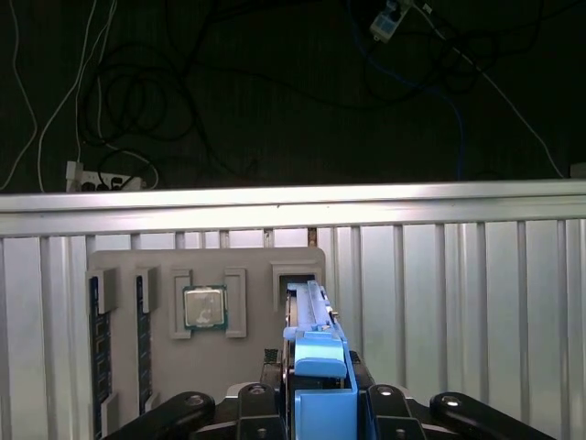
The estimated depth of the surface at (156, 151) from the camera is 1141 mm.
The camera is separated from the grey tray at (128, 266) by 314 mm.
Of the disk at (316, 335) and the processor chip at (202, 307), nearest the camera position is the disk.
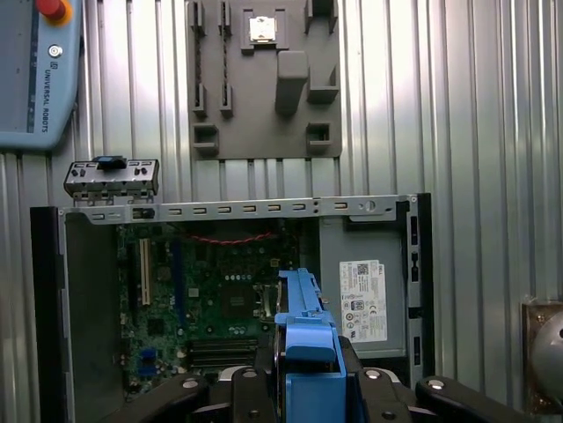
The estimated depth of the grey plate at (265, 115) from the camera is 471 mm.
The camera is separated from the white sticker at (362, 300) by 328 mm.
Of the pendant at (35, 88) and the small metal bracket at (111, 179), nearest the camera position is the small metal bracket.
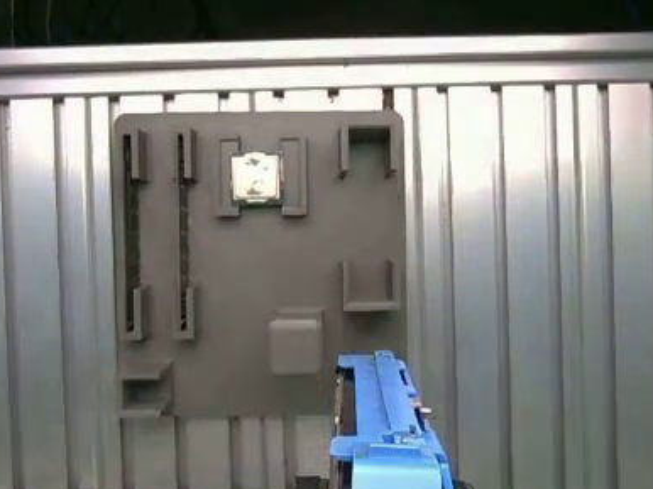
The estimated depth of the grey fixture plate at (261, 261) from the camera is 475 mm.
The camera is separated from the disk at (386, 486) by 126 mm.
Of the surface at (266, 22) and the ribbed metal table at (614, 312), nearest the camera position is the ribbed metal table at (614, 312).
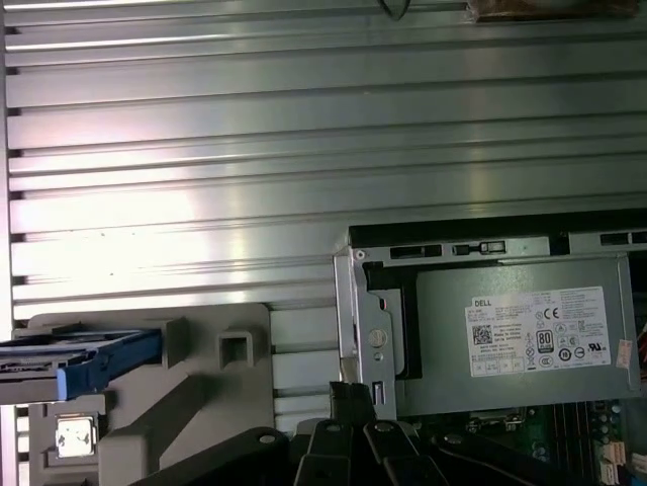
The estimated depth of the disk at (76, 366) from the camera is 210 mm.
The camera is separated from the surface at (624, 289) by 216 mm.
